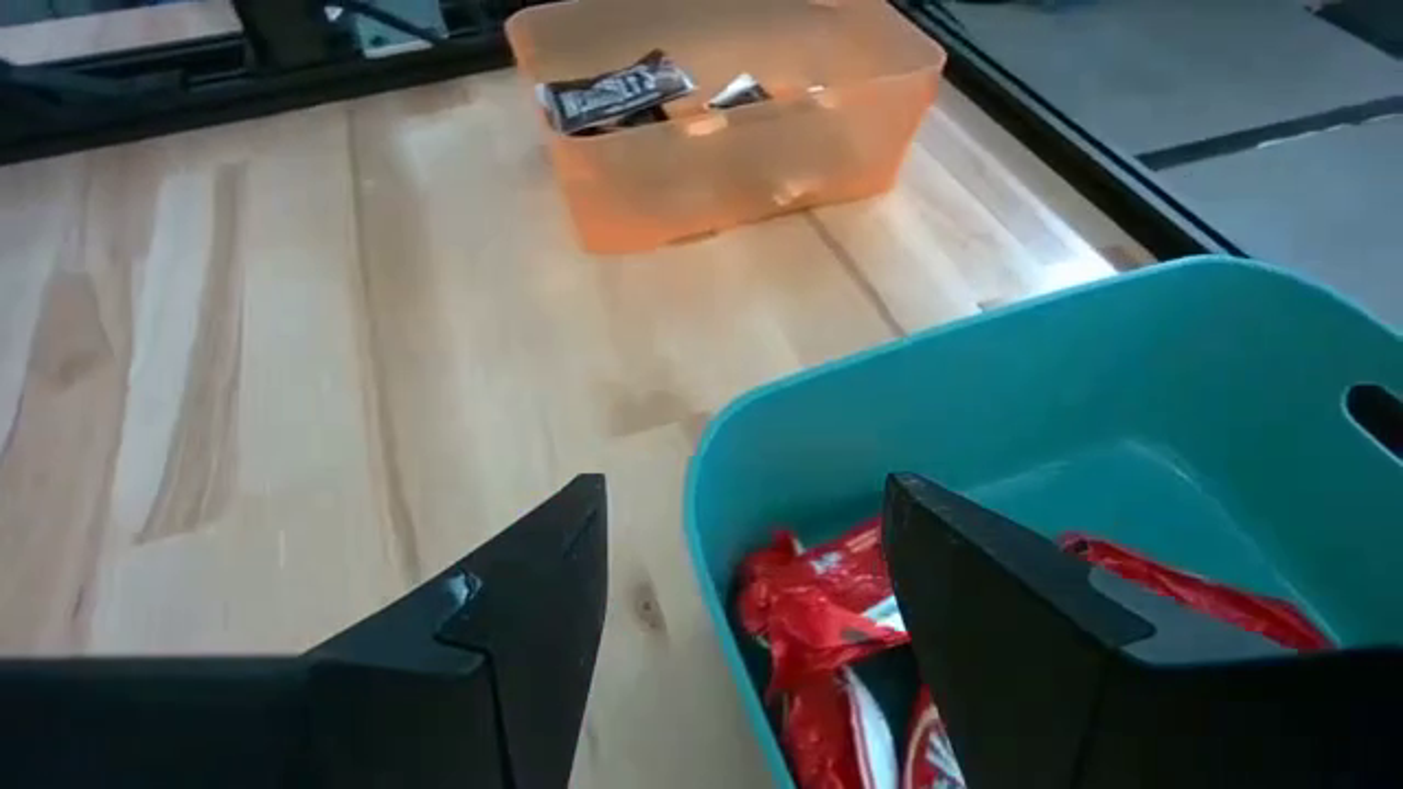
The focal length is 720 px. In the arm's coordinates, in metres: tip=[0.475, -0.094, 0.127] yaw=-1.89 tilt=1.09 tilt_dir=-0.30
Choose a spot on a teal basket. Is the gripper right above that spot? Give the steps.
Teal basket: pixel (1053, 395)
Going straight down, the gripper lands at: (750, 750)
Error right in the picture ~ 0.103 m
Error up in the picture ~ 0.094 m
Picture right, in the arm's axes = (cos(yaw), sin(yaw)) = (cos(-1.89), sin(-1.89)) = (-0.314, -0.949)
Picture up, in the arm's axes = (-sin(yaw), cos(yaw)) = (0.949, -0.314)
Move = error right * picture right + error up * picture up = 0.103 * (-0.314, -0.949) + 0.094 * (0.949, -0.314) = (0.057, -0.127) m
Goal = tip + move = (0.475, -0.094) + (0.057, -0.127) = (0.532, -0.221) m
Length of the move = sqrt(0.057**2 + (-0.127)**2) = 0.139 m
Lined up (within 0.02 m)? 0.139 >= 0.02, so no
